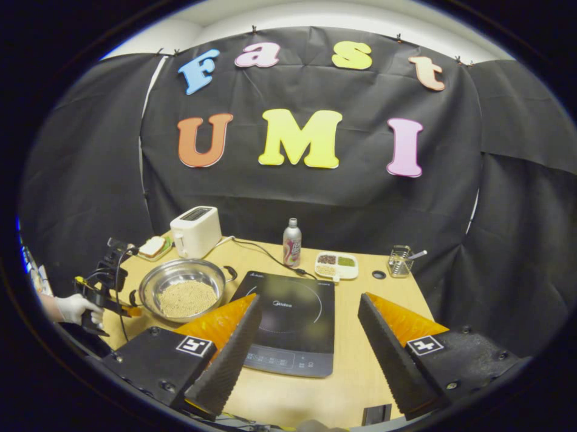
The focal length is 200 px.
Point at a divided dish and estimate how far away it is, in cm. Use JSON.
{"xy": [336, 265], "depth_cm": 70.6}
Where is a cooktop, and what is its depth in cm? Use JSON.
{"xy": [290, 315], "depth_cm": 41.5}
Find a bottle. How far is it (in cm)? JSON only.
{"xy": [291, 243], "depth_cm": 65.6}
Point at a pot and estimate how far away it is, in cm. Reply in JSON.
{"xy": [150, 288], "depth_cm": 39.5}
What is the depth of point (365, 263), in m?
0.745
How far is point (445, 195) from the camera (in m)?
0.768
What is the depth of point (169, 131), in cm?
78.0
